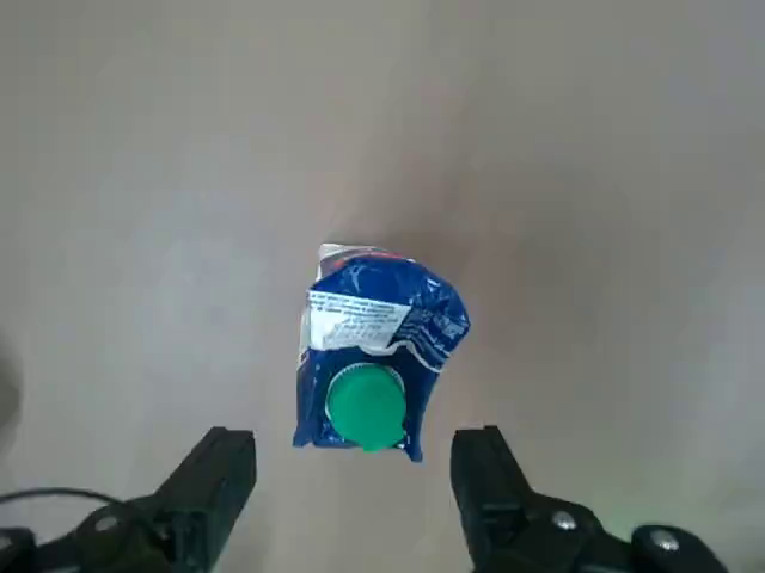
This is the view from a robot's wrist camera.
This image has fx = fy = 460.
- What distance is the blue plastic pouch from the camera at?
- Approx. 17.5 cm
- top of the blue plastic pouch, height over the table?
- Approx. 19.5 cm
